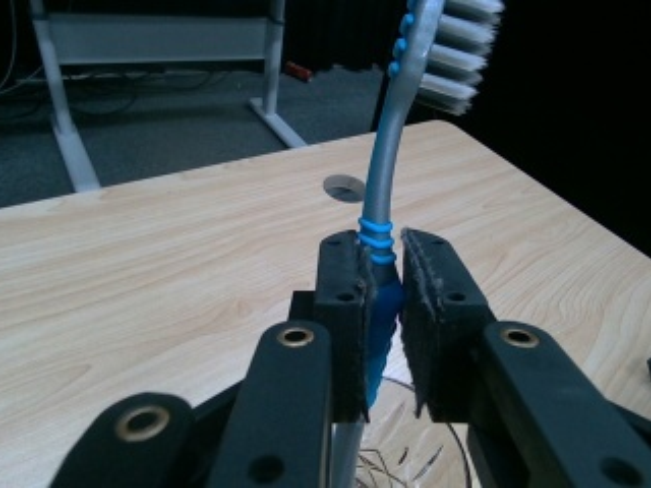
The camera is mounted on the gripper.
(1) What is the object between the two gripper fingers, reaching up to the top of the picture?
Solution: A toothbrush
(2) I need the actual distance from the spot at (312, 389) to the toothbrush near (385, 153), not the on-screen one. [inches]
Solution: Roughly 2.1 inches in a straight line.
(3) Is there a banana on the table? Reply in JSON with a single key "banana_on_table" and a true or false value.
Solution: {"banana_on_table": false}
(4) How far is it from the spot at (247, 123) over to the spot at (617, 275) (inches)?
Solution: Around 64.1 inches, point to point.
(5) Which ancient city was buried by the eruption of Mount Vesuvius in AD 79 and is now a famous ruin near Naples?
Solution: Pompeii
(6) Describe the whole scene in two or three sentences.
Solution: A black two-fingered gripper is around the handle of a grey and blue toothbrush, which stands upright with its bristles at the top. Below it is a clear glass container on a light wood-grain table. Behind the table are a dark carpeted floor and the metal legs of another piece of furniture.
